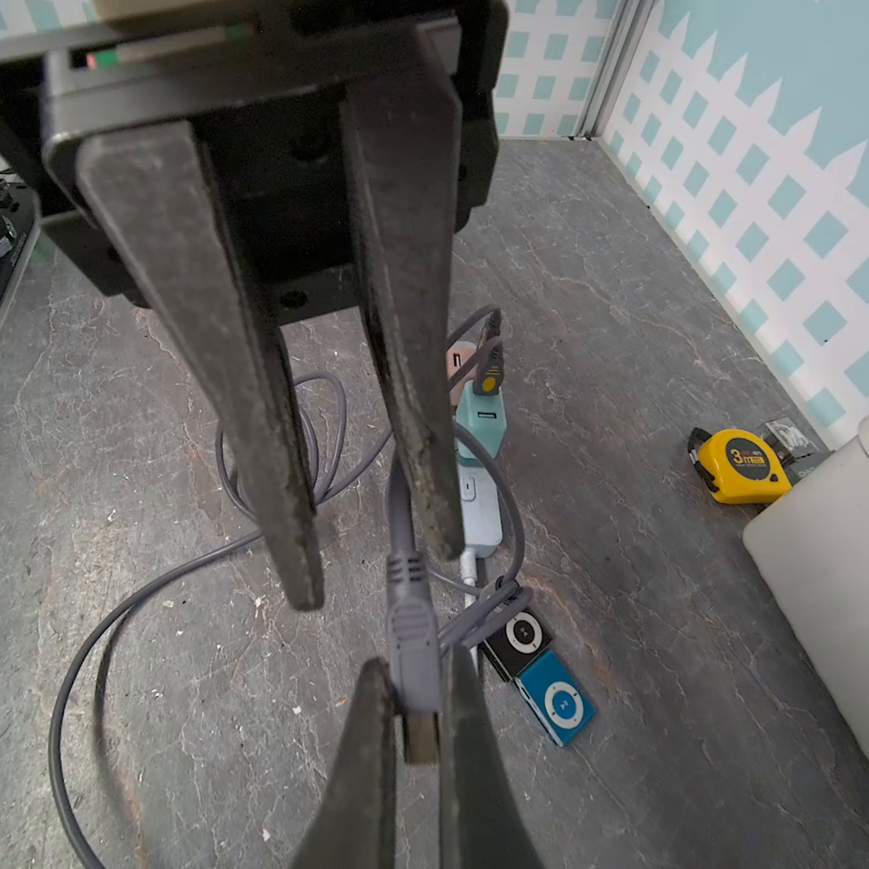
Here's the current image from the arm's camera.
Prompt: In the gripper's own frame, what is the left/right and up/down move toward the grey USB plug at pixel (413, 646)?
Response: 0.001 metres right, 0.015 metres up

